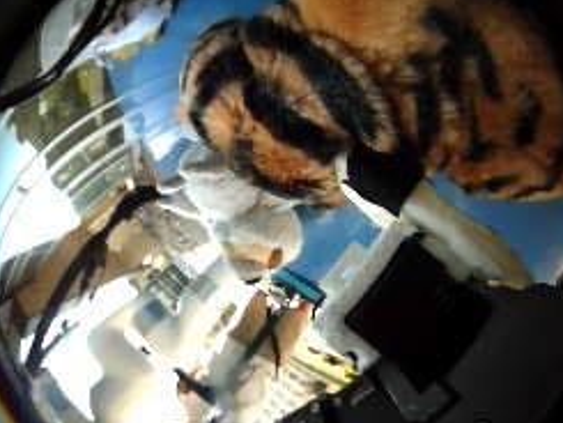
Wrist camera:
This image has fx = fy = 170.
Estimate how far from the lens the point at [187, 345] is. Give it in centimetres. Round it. around 26 centimetres
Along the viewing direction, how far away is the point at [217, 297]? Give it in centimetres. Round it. around 31 centimetres
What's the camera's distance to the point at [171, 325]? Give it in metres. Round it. around 0.26 metres
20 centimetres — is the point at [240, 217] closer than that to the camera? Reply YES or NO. YES
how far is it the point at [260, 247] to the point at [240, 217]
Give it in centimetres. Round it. around 3 centimetres
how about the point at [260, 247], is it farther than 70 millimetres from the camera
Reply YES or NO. YES
